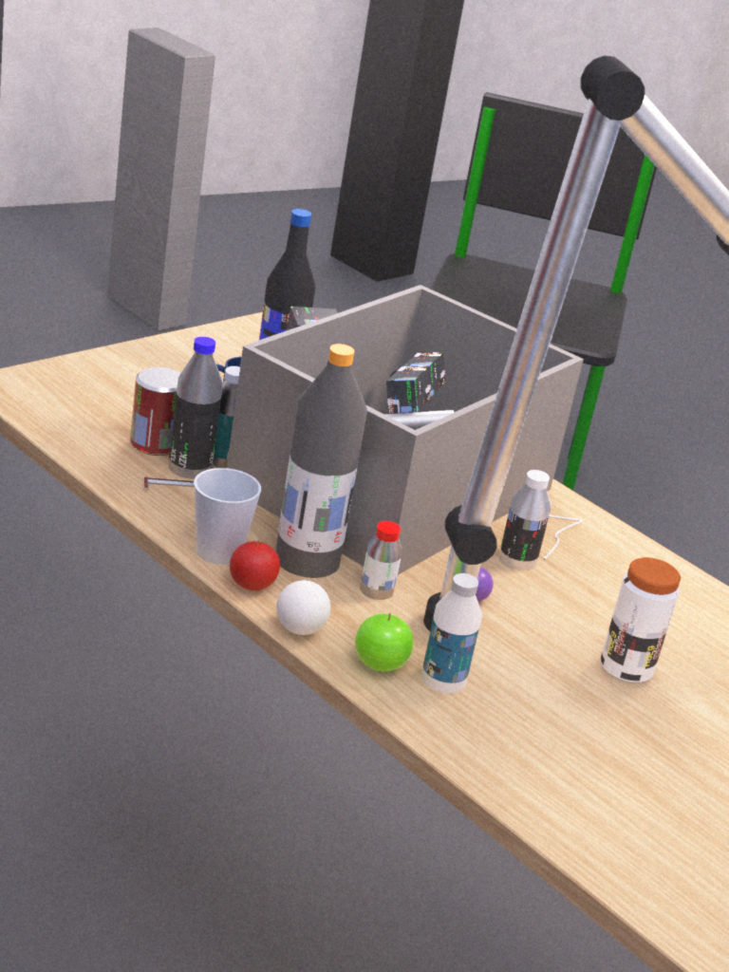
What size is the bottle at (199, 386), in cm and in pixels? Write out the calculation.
True span ≈ 20.6 cm
Opposite edges: (189, 477), (205, 337)
Span in the image = √((205 - 189)² + (477 - 337)²) = 141 px
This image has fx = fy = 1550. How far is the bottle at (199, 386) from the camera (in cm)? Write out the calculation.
Distance = focal length × true span / span in the image = 1550 × 20.6 / 141 = 226.5 cm
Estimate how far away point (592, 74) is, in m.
1.638
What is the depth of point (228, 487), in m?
2.044
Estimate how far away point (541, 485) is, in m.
2.077
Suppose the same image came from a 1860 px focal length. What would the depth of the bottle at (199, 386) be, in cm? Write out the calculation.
Distance = focal length × true span / span in the image = 1860 × 20.6 / 141 = 271.7 cm
